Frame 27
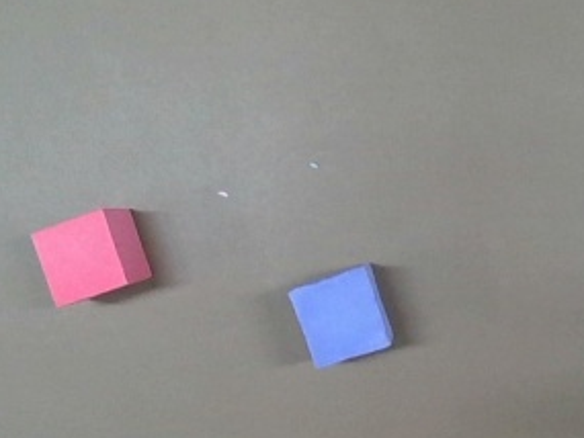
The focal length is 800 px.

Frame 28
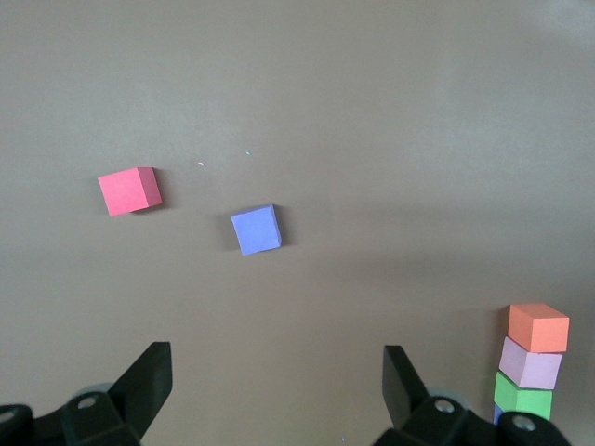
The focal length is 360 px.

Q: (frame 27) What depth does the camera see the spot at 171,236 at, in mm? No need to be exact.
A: It's about 663 millimeters away.
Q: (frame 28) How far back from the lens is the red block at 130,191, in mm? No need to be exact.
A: The depth is 522 millimeters.
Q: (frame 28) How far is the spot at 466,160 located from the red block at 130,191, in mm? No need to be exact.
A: Looks like 528 millimeters.
